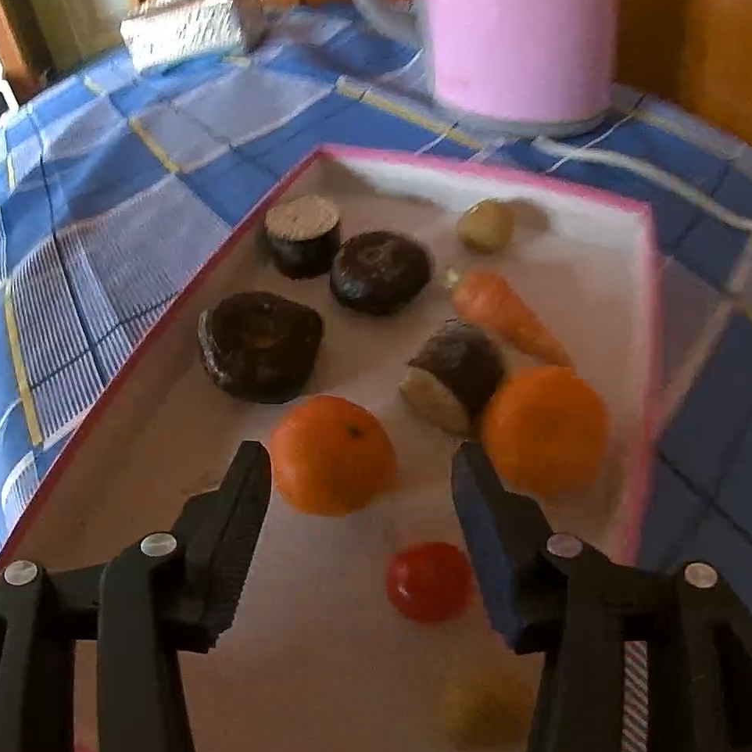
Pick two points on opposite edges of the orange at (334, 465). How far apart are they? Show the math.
Physical span ~ 4.0 cm
Edge pixels: (294, 404), (363, 507)
Span in the image = sqrt((363 - 294)**2 + (507 - 404)**2) = 124 px
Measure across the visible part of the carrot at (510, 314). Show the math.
Physical span ~ 5.3 cm
Edge pixels: (456, 281), (563, 346)
Span in the image = sqrt((563 - 456)**2 + (346 - 281)**2) = 125 px
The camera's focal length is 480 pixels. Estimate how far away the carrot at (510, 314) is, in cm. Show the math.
Distance from the camera = focal length * physical span / span in the image = 480 * 5.3 / 125 = 20.4 cm
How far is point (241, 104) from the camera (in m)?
0.41
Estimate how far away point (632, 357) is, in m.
0.16
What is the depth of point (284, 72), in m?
0.44
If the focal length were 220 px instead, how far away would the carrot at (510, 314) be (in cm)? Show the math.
Distance from the camera = focal length * physical span / span in the image = 220 * 5.3 / 125 = 9.3 cm
